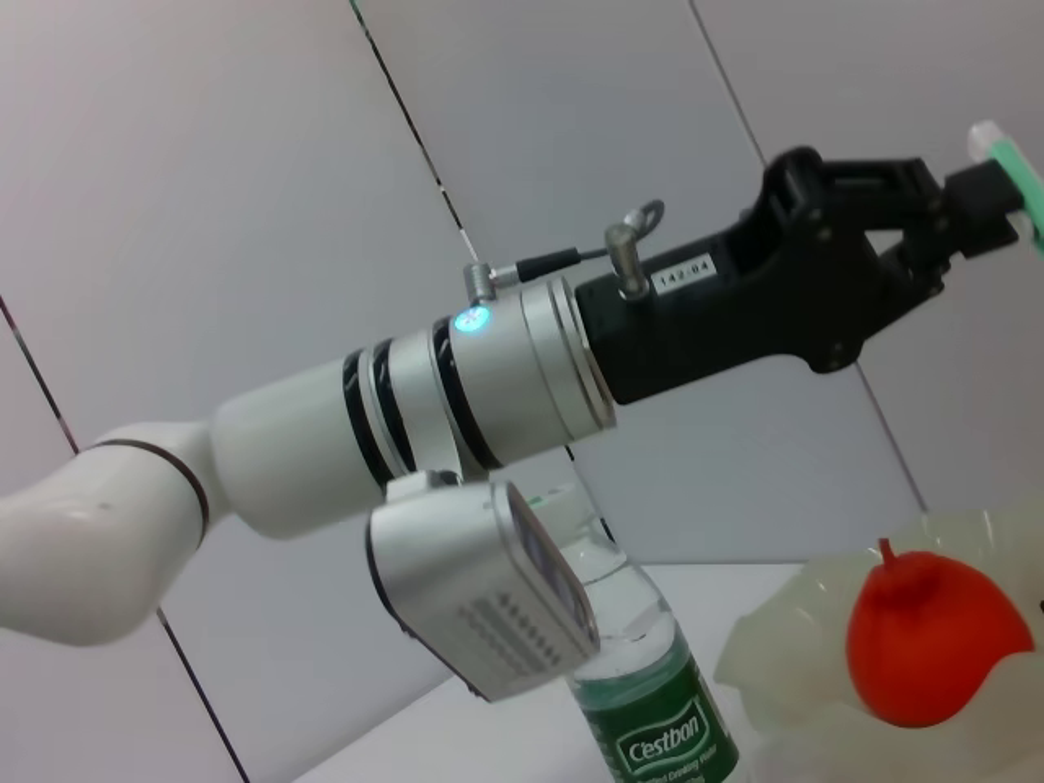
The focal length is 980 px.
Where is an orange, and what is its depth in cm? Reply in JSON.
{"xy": [917, 641], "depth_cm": 46.7}
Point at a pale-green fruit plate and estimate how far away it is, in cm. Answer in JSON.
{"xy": [783, 654], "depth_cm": 53.1}
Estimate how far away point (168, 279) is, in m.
0.85
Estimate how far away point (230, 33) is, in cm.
89.7
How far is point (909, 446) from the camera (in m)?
0.65
